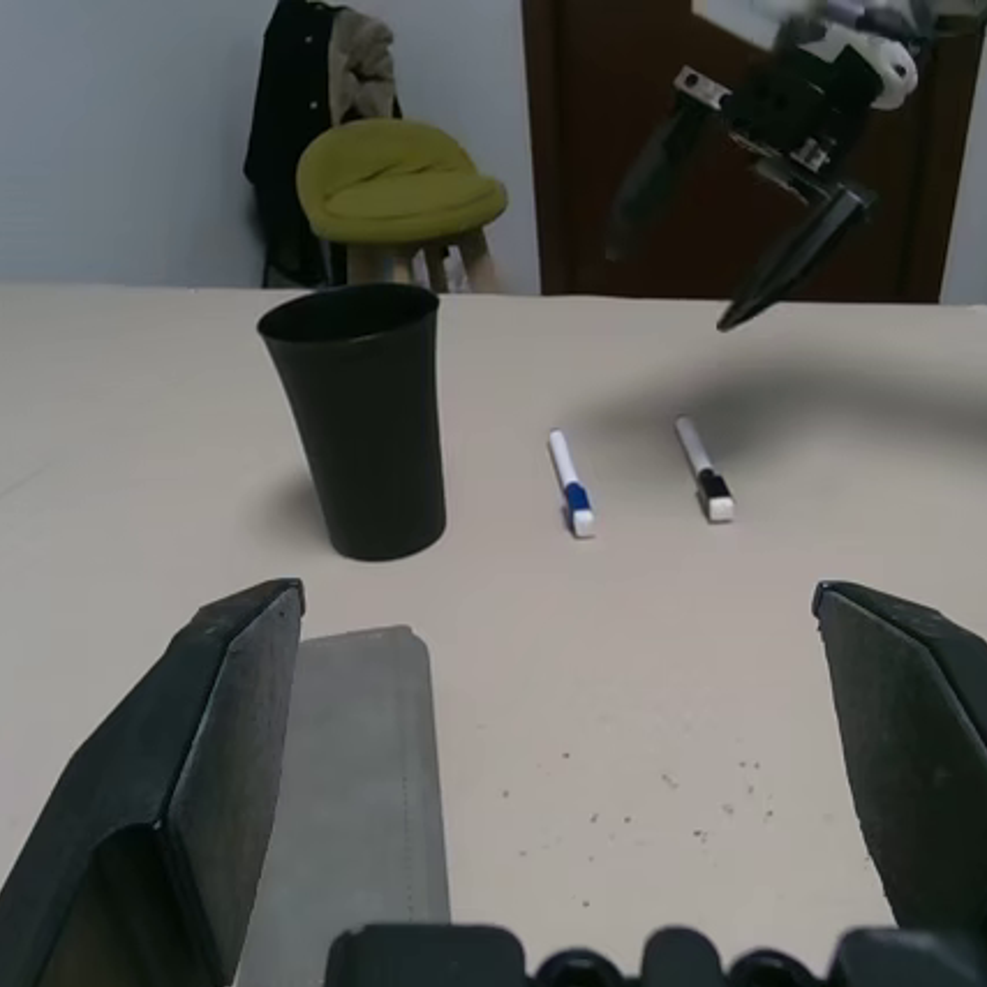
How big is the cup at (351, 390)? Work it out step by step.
Real span: about 12.9 cm
Edge pixels: (348, 288), (357, 558)
Apparent span = sqrt((357 - 348)^2 + (558 - 288)^2) = 270 px
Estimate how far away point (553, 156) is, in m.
2.166
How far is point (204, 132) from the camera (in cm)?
209.5
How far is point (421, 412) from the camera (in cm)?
40.7
